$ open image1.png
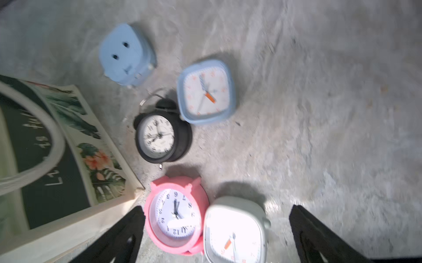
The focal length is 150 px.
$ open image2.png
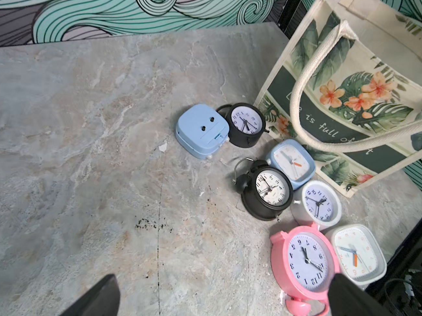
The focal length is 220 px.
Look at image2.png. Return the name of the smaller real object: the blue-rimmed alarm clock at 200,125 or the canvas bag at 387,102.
The blue-rimmed alarm clock
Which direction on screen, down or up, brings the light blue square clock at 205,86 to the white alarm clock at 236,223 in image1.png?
Down
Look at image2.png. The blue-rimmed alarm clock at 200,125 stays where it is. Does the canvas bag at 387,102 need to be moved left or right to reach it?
Left
